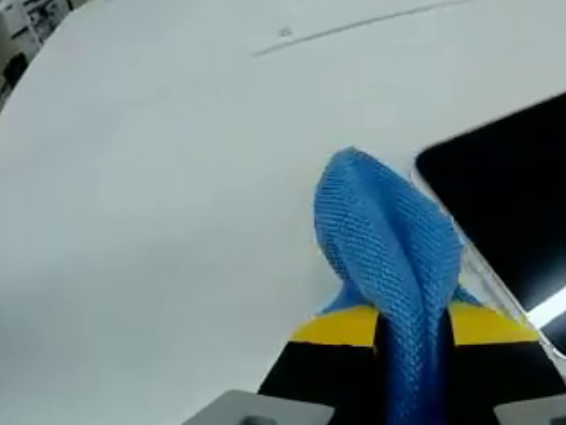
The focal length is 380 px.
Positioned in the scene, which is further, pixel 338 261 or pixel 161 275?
pixel 161 275

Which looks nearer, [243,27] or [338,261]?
[338,261]

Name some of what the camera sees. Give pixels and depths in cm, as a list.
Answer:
- blue cleaning cloth (384, 238): 11.8 cm
- white tabletop (168, 165): 28.8 cm

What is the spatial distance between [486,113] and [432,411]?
22.1cm

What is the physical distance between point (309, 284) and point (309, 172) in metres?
0.079

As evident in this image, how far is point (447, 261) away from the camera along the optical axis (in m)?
0.110

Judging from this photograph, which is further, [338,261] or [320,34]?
[320,34]

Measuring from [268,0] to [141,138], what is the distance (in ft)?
0.875

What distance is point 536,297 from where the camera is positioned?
149 mm

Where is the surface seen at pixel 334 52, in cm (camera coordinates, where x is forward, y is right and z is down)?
(32.6, 4.4, -14.7)

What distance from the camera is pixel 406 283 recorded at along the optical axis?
107mm

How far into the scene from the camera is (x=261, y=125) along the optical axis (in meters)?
0.285

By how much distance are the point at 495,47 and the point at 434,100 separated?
4.06 inches

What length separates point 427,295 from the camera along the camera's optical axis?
0.104m

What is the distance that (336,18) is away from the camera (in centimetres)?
36.9

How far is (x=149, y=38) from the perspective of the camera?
18.56 inches

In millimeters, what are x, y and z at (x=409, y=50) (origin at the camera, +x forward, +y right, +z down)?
(299, 109, -143)

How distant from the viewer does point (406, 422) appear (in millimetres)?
84
